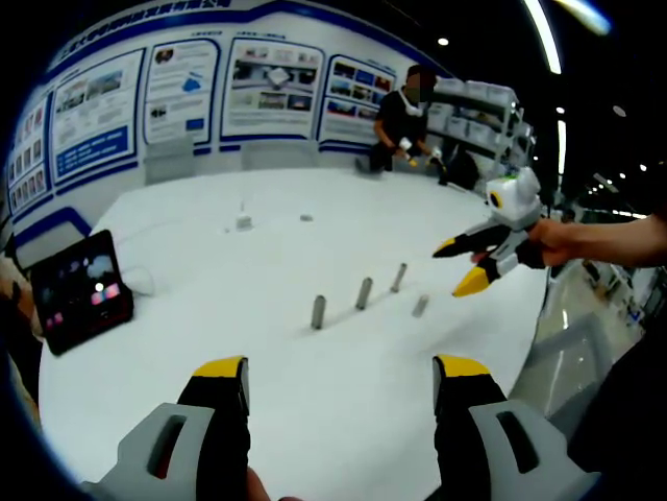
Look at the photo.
Question: For the surface at (211, 279) and the surface at (219, 347), which is farther from the camera?
Answer: Probably the surface at (211, 279).

Question: Please tell me the depth of the surface at (270, 374) as seen from the camera. Give it in cm.
Answer: About 23 centimeters.

Question: Let me know the depth of the surface at (340, 430). Give it in cm.
Answer: Its depth is about 18 centimeters.

Question: Tell me how far into the scene the surface at (364, 150) sits, measured from the camera. Give it in cm.
Answer: I'd estimate 253 centimeters.

Question: Guess how far the surface at (352, 420) is from the lens. Give it in cm.
Answer: Somewhere near 19 centimeters.

